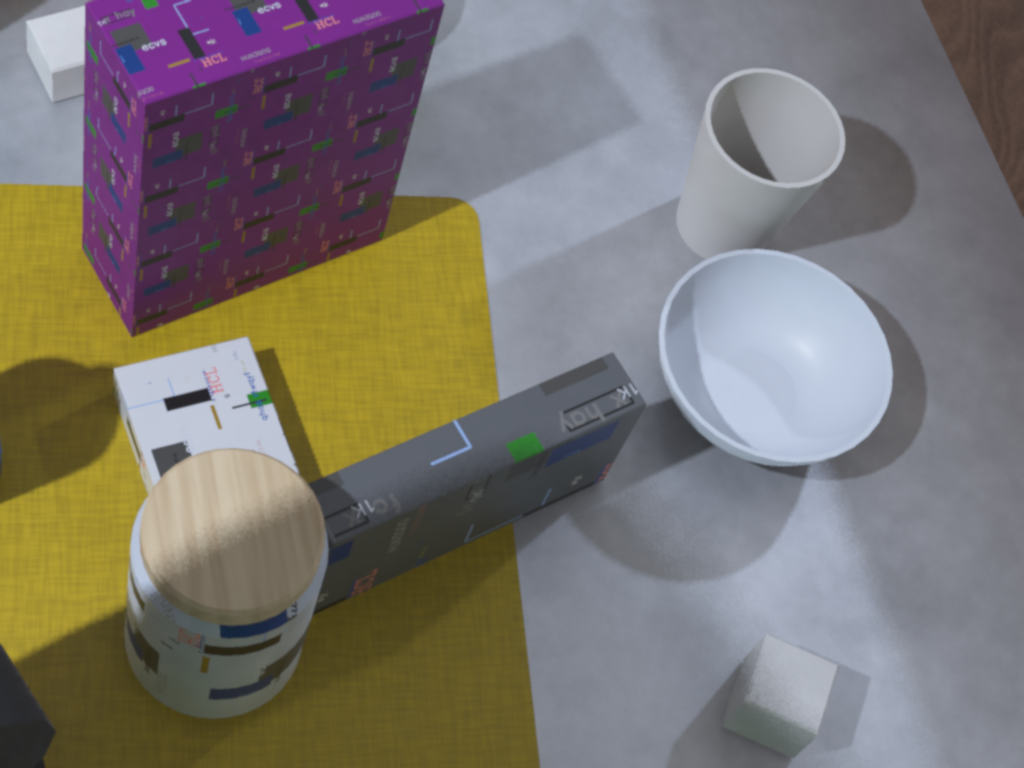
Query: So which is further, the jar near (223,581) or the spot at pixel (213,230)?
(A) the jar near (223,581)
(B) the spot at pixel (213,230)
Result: (B) the spot at pixel (213,230)
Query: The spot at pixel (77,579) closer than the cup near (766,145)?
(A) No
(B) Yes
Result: (B) Yes
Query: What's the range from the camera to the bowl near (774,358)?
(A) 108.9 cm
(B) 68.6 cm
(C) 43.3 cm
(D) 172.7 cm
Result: (A) 108.9 cm
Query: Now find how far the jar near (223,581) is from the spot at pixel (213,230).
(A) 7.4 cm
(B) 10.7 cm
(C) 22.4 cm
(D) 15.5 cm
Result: (C) 22.4 cm
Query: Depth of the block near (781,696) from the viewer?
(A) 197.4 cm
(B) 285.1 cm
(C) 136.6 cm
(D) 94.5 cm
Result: (D) 94.5 cm
